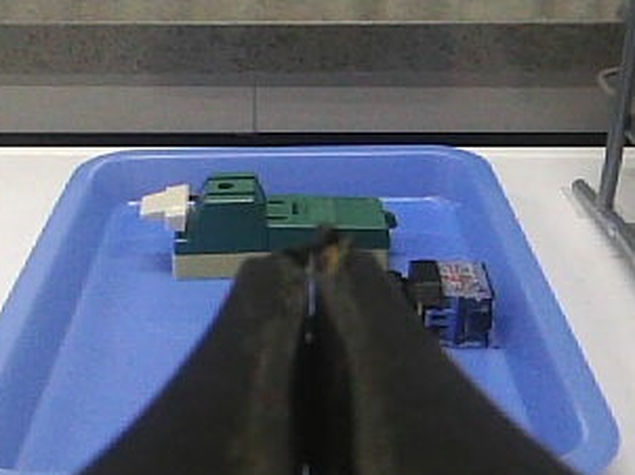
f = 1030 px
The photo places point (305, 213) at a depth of 580 mm.
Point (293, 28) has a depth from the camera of 722 mm.
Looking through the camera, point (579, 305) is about 558 mm away.
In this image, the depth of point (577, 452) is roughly 402 mm.
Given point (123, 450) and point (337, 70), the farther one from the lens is point (337, 70).
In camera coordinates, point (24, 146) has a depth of 765 mm.
